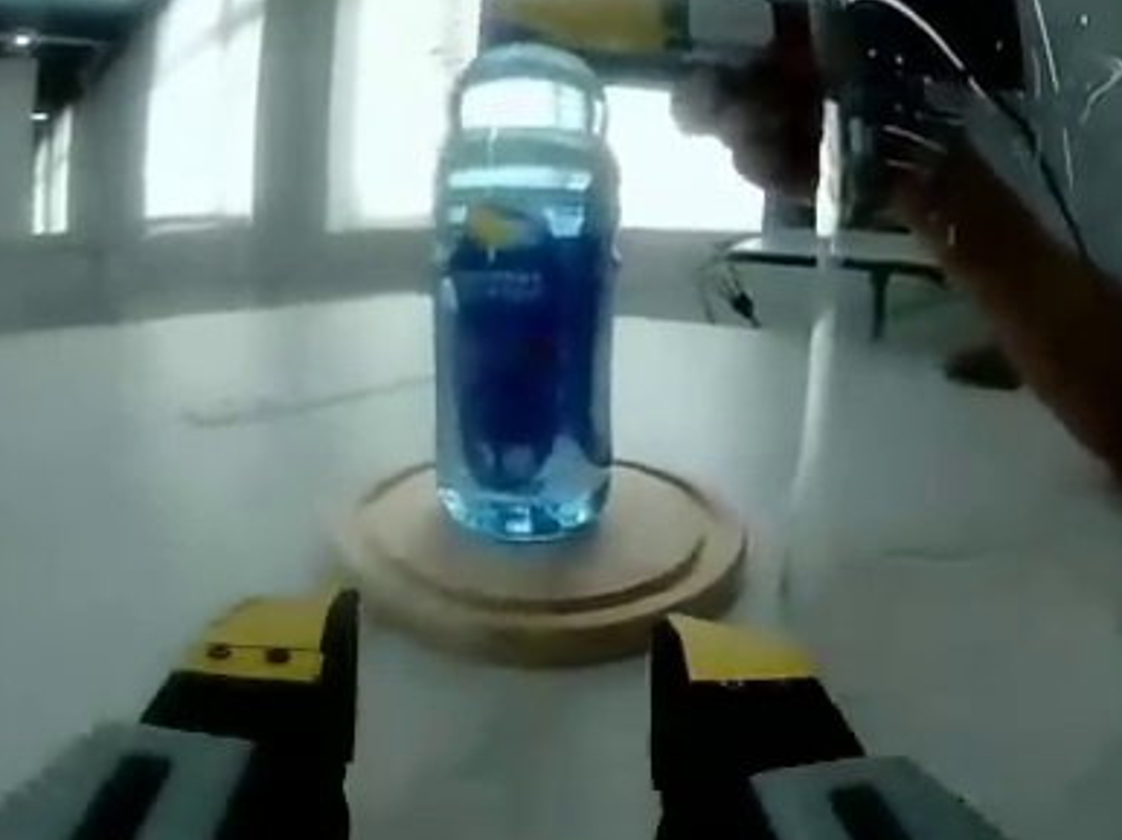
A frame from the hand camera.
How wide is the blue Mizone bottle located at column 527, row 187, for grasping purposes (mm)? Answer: From the image, the width of the blue Mizone bottle located at column 527, row 187 is estimated at 62 mm.
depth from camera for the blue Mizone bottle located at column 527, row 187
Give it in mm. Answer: The camera is separated from the blue Mizone bottle located at column 527, row 187 by 199 mm.
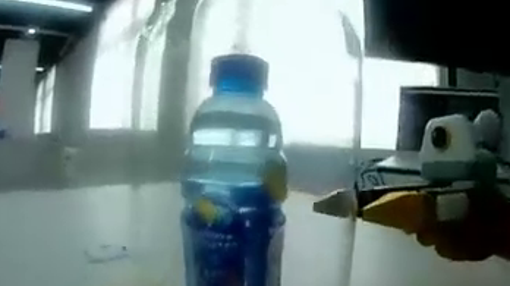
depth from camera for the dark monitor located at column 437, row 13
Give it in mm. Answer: The camera is separated from the dark monitor located at column 437, row 13 by 821 mm.
